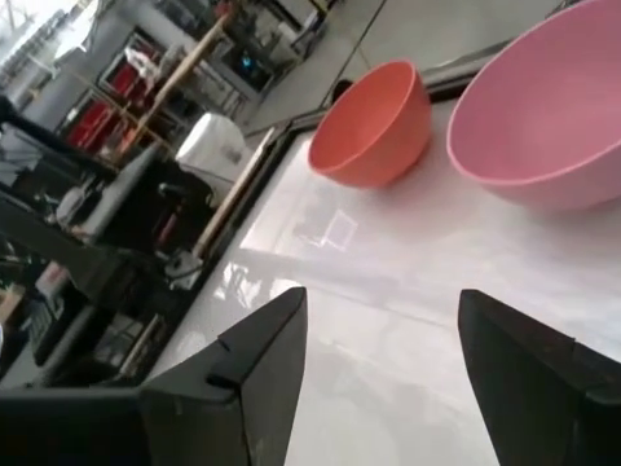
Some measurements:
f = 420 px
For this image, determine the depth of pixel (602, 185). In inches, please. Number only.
8.5

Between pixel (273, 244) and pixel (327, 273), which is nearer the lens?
pixel (327, 273)

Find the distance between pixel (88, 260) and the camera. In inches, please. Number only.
25.5

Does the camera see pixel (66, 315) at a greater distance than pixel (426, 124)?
Yes

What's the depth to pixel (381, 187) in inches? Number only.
17.9

